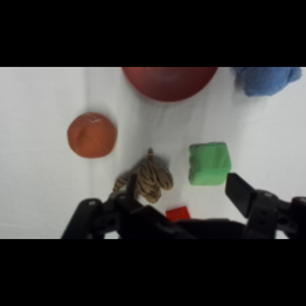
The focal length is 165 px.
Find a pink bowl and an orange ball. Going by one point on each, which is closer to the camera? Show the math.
Pink bowl: at (169, 82), depth ≈ 33.7 cm
Orange ball: at (92, 134), depth ≈ 30.7 cm
Compare the depths: 30.7 < 33.7
Closer: orange ball
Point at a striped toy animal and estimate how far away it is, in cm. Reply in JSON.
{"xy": [145, 180], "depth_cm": 34.8}
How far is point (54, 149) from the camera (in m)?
0.384
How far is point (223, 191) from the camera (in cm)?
42.3
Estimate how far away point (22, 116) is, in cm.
36.1
